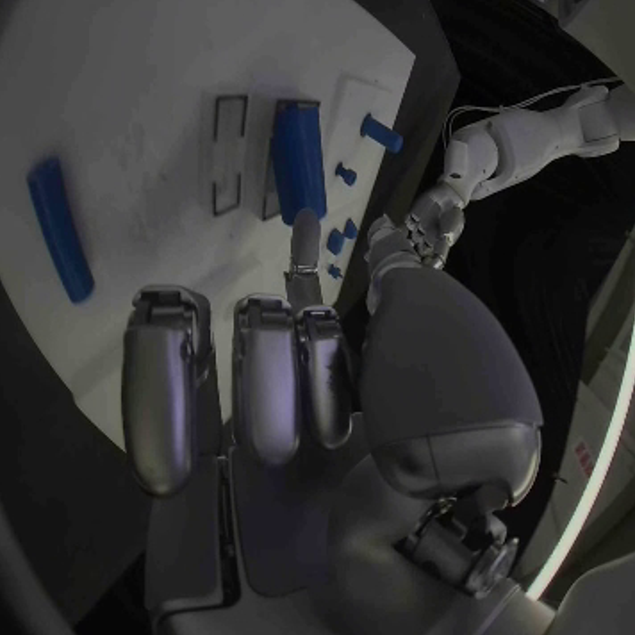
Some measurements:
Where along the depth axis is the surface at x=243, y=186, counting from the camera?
Approximately 13.6 centimeters.
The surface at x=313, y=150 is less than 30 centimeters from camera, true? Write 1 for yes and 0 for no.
1
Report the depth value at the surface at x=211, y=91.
9.5 centimeters or so.
